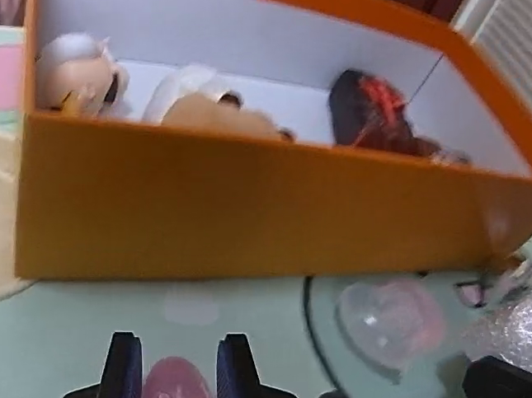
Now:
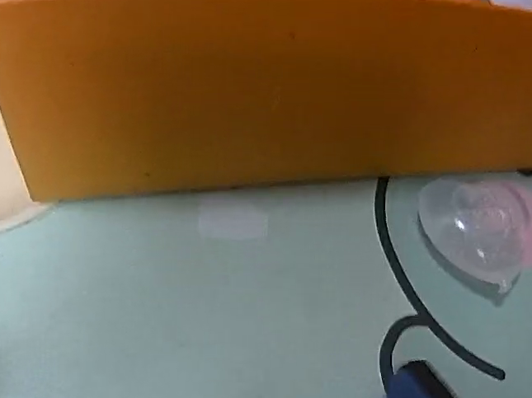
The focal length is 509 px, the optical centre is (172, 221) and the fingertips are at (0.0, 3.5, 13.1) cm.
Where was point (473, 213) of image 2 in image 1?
[381, 311]
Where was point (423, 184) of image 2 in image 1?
[341, 284]
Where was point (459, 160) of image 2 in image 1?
[371, 264]
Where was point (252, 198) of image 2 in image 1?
[207, 289]
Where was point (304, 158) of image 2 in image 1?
[254, 261]
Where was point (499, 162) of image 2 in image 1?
[402, 266]
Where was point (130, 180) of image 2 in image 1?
[109, 268]
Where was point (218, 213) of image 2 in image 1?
[180, 300]
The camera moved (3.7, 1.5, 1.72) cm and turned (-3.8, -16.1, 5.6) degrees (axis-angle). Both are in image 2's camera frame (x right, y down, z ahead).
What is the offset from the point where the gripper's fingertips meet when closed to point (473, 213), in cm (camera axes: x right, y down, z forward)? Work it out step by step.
In image 1: (381, 311)
Lens distortion: too large to triangulate
Depth ≈ 14.3 cm
Right of the camera ≈ 9.7 cm
Down from the camera ≈ -0.3 cm
From the fingertips = (right, down, depth) − fingertips = (9.7, -0.3, 14.3) − (0.0, 3.5, 13.1) = (9.7, -3.8, 1.2) cm
Between the fingers? no
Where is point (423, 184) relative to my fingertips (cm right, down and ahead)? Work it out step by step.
In image 1: (341, 284)
Lens distortion: too large to triangulate
Depth ≈ 15.0 cm
Right of the camera ≈ 8.1 cm
Down from the camera ≈ -1.2 cm
From the fingertips = (right, down, depth) − fingertips = (8.1, -1.2, 15.0) − (0.0, 3.5, 13.1) = (8.1, -4.7, 1.9) cm
Between the fingers? no
